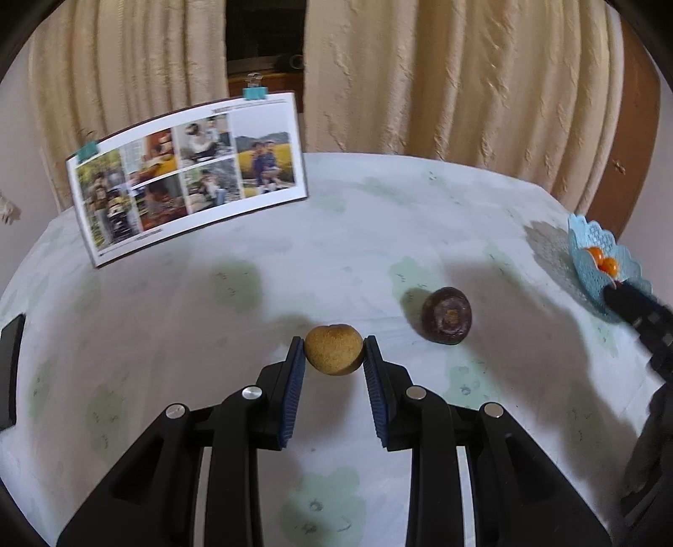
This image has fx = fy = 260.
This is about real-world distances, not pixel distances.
distance between pixel (356,437) and pixel (191,124): 12.9 inches.
more distant: pixel (449,184) or pixel (230,214): Pixel (449,184).
pixel (449,184) / pixel (424,116) distance: 12.1 inches.
measured depth of pixel (356,437): 5.2 inches.
